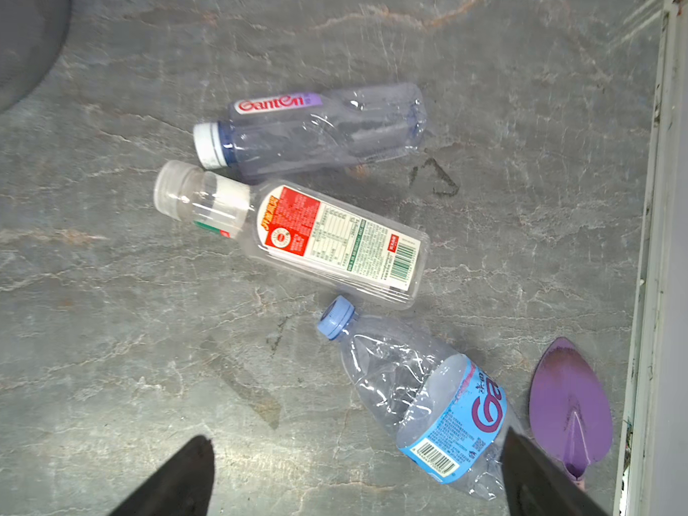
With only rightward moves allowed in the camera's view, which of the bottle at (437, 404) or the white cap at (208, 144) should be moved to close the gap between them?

the white cap

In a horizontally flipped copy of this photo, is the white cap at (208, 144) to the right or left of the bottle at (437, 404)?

right

